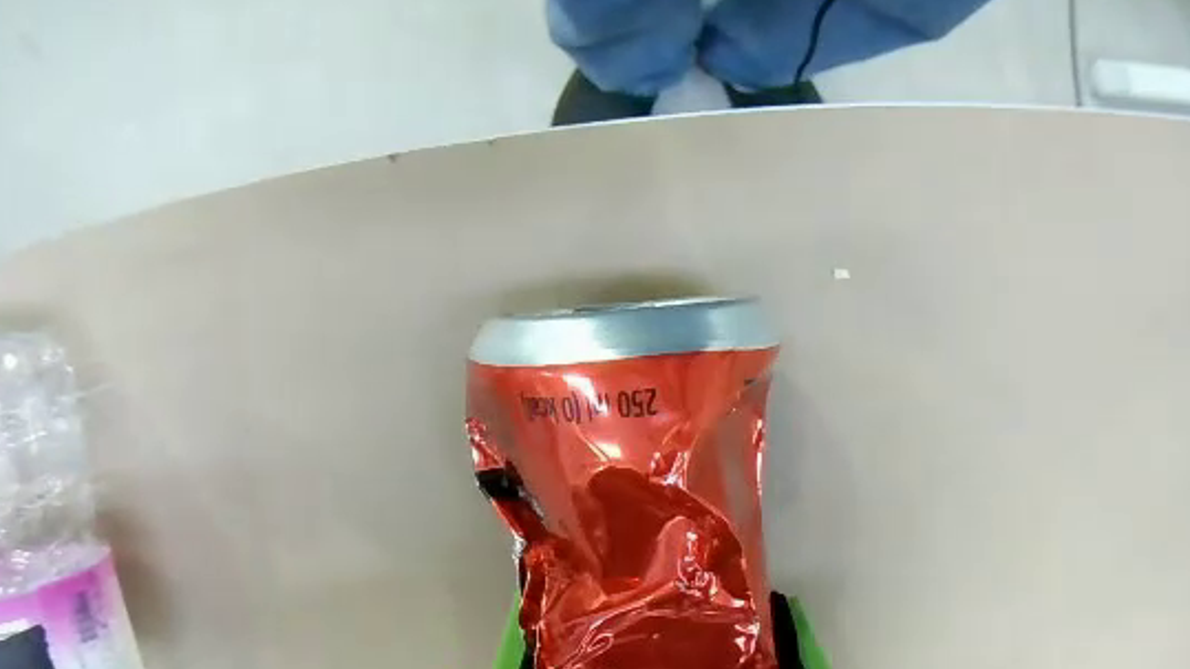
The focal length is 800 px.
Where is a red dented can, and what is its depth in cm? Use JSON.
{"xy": [614, 425], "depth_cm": 11.0}
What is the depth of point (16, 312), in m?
0.146
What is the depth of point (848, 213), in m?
0.149
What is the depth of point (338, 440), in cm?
15.4
